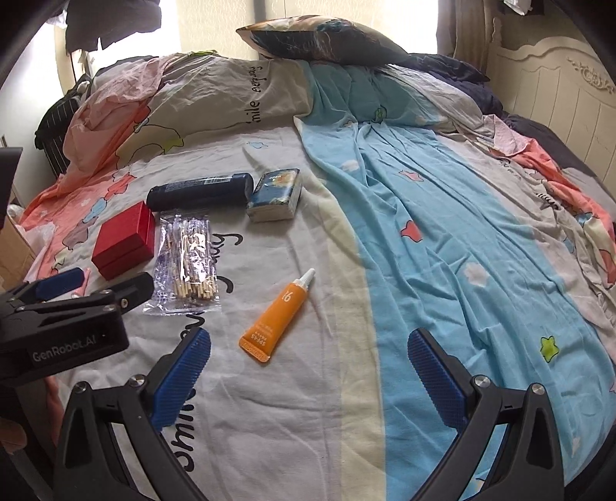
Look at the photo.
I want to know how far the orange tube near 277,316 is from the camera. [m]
0.153

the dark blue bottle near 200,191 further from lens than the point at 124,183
No

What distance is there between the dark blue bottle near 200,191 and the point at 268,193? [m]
0.076

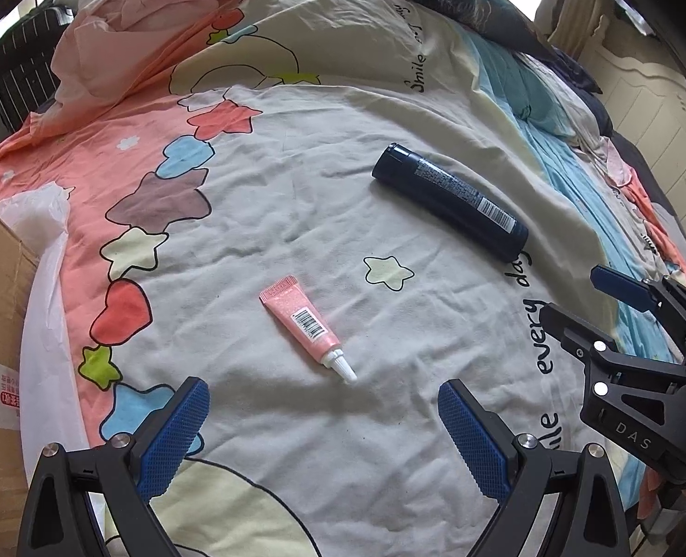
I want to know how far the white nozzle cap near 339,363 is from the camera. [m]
0.139

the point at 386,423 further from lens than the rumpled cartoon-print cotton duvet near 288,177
No

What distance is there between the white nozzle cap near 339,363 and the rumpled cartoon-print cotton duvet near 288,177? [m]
0.151

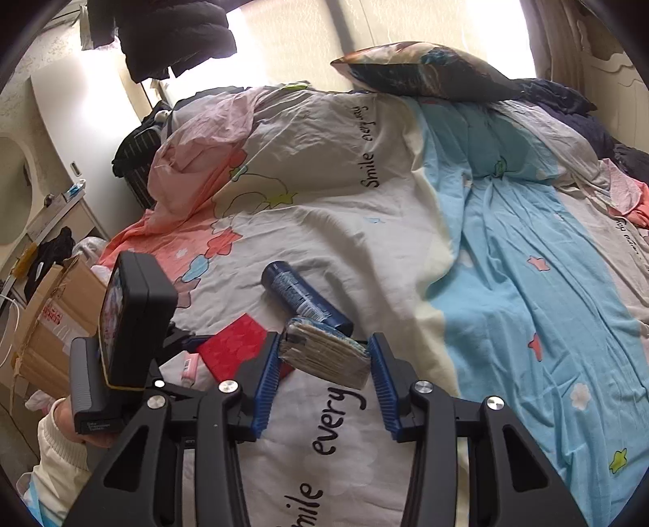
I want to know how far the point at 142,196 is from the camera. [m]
0.864

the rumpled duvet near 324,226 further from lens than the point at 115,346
Yes

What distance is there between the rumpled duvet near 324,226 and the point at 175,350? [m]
0.247

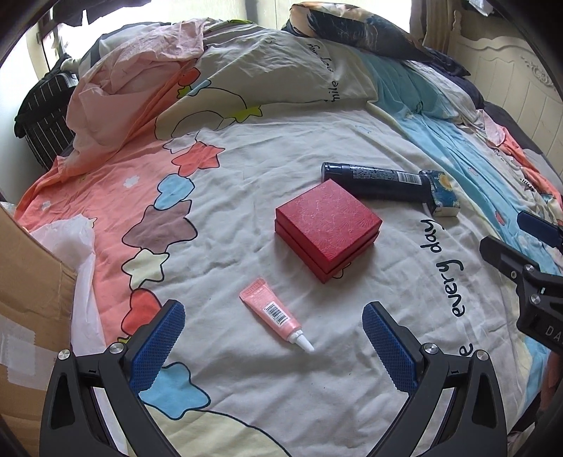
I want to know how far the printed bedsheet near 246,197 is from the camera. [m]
0.233

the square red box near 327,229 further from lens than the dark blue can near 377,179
No

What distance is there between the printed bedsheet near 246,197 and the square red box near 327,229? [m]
0.106

